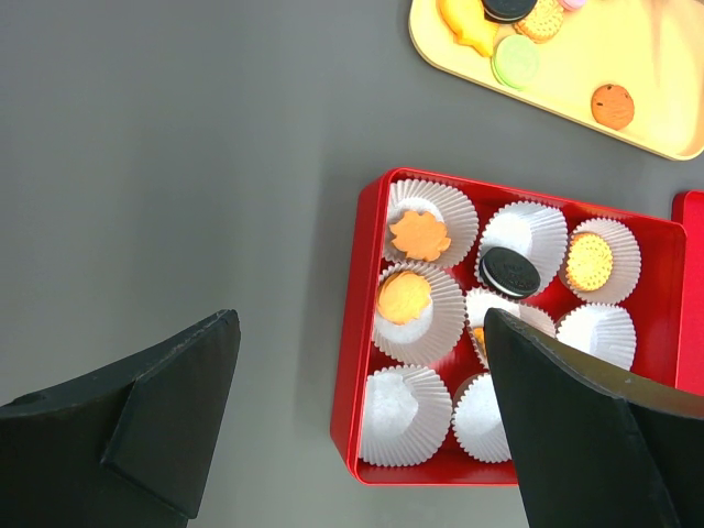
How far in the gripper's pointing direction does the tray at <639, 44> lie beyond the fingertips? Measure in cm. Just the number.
32.8
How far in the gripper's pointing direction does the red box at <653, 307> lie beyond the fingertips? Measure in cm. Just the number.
11.5
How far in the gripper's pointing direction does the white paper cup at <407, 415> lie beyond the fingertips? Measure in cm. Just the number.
4.0
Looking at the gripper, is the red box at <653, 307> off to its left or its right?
right
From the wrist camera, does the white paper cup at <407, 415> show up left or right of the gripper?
right
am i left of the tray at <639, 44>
yes
